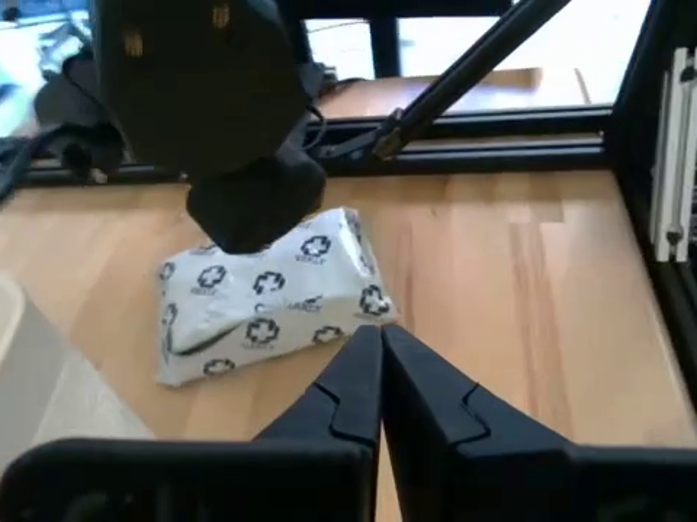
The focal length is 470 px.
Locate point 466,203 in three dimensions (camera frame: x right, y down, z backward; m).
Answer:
(0.105, -0.051, -0.429)

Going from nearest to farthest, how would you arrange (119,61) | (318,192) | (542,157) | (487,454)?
1. (487,454)
2. (119,61)
3. (318,192)
4. (542,157)

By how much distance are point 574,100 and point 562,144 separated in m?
0.069

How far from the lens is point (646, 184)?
386 mm

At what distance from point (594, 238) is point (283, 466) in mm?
410

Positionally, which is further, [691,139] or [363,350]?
[691,139]

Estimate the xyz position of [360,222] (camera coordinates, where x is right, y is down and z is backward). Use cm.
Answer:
(1.0, -3.3, -40.9)

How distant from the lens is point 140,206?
491 millimetres

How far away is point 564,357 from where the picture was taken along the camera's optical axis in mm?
333

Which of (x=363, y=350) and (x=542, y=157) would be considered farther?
(x=542, y=157)

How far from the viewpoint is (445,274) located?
15.22 inches

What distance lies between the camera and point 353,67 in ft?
1.957

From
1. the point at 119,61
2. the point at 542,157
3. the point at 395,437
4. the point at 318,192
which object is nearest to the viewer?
the point at 395,437

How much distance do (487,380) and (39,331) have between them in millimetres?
276

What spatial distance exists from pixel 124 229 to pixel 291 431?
0.472 metres

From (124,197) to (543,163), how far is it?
429 millimetres

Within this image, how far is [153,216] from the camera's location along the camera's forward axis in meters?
0.478

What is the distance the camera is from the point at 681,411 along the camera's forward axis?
303mm

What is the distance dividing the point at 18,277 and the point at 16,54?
3079mm

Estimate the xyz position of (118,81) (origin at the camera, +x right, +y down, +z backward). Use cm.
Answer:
(-7.2, -5.6, -14.2)

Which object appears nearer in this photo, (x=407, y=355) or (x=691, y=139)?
(x=407, y=355)

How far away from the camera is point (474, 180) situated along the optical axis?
1.461 ft

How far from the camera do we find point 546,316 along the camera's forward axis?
353 millimetres
